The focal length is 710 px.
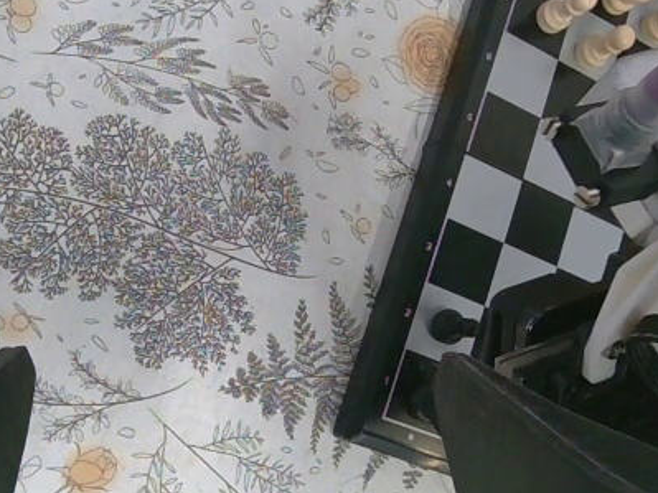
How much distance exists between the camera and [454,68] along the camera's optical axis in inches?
13.93

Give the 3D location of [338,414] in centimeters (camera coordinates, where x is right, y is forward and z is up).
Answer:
(0.4, 31.9, -7.6)

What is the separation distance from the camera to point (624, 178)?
0.547 feet

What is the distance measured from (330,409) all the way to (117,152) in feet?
0.482

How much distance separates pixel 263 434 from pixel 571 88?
0.224m

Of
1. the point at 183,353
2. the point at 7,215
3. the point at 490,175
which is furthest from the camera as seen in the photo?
the point at 490,175

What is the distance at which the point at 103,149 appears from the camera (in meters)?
0.290

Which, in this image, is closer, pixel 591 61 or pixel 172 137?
pixel 172 137

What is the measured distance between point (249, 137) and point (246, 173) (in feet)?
0.054

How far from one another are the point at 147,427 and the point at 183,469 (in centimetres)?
2.4

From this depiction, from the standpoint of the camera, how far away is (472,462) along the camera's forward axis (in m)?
0.128

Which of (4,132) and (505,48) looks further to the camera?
(505,48)

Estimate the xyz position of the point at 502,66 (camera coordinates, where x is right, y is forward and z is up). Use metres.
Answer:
(0.080, 0.350, 0.084)

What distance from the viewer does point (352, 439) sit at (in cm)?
30.8

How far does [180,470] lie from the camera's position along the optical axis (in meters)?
0.292

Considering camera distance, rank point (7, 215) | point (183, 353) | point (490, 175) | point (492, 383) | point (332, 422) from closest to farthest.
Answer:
point (492, 383) → point (7, 215) → point (183, 353) → point (332, 422) → point (490, 175)

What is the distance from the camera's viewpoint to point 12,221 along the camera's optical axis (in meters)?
0.273

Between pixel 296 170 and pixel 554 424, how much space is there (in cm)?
23.1

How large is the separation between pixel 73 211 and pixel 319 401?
0.136 m

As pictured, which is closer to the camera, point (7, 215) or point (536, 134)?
point (7, 215)

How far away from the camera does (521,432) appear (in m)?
0.108

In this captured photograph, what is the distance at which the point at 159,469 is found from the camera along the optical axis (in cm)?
28.8

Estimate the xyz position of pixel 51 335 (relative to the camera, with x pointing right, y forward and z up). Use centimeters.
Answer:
(-11.3, 27.6, -3.6)
